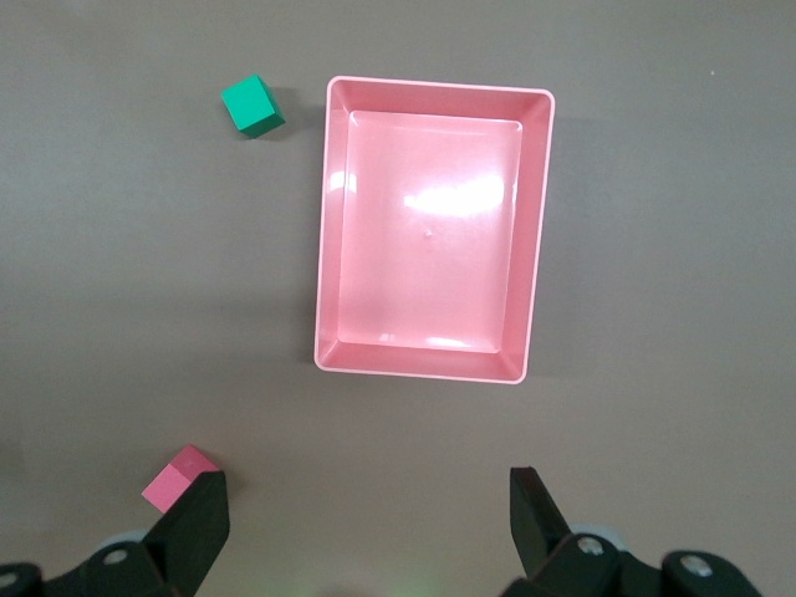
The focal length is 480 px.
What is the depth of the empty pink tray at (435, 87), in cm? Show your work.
Actual size ≈ 32.6 cm
Edges: (421, 377), (442, 83)
Size in the image = √((442 − 421)² + (377 − 83)²) = 295 px
Depth = focal length × actual size / size in the image = 480 × 32.6 / 295 = 53.0 cm
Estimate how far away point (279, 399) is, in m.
0.66
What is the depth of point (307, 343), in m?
0.65
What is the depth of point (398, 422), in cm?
66.5
